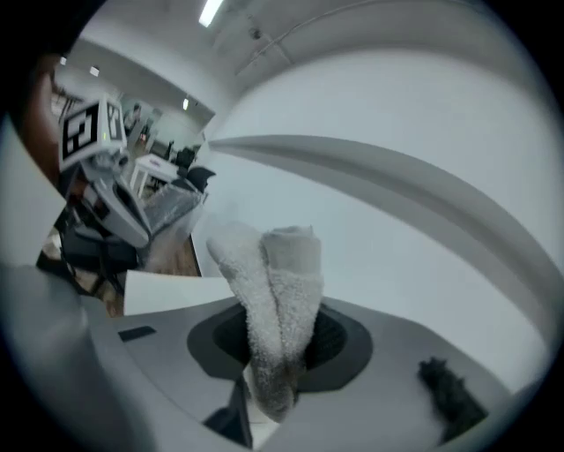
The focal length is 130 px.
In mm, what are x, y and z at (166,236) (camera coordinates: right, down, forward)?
(-702, 67, 662)

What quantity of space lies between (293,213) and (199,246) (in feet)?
4.03

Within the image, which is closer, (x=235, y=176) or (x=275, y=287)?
(x=275, y=287)

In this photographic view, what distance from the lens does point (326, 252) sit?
535 millimetres

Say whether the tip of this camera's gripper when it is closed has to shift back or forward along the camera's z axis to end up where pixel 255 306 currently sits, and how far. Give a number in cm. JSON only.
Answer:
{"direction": "back", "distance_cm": 3.9}

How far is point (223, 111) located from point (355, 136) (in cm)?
323.0

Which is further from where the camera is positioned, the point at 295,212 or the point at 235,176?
the point at 235,176

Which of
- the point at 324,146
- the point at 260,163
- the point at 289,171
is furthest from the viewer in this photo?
the point at 260,163

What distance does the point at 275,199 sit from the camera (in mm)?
804

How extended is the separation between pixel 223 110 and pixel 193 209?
9.675 ft

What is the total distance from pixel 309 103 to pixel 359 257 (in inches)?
35.48

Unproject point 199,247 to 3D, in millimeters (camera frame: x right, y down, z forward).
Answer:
(-926, 252, 1343)

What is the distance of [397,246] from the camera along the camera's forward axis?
14.80 inches

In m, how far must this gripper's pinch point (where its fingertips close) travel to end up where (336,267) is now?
0.46

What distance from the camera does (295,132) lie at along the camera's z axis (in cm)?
62.6

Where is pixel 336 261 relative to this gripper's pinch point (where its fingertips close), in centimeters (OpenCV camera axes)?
(22.2, 9.3, 39.5)

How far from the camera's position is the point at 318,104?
59.9 centimetres

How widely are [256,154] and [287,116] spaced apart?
46.2 cm

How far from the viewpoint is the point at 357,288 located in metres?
0.43

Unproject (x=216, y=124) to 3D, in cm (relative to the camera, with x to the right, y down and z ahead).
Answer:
(-143.1, -218.9, 231.0)

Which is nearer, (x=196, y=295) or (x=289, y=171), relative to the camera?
(x=196, y=295)

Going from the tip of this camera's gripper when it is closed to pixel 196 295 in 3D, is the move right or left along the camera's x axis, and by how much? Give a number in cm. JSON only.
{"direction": "left", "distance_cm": 24.8}

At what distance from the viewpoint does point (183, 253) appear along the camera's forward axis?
4.447ft

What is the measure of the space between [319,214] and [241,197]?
69.6 centimetres

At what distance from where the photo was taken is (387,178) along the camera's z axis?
0.44 meters

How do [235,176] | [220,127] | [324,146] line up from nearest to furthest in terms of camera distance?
[324,146], [235,176], [220,127]

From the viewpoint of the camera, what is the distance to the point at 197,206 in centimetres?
72.8
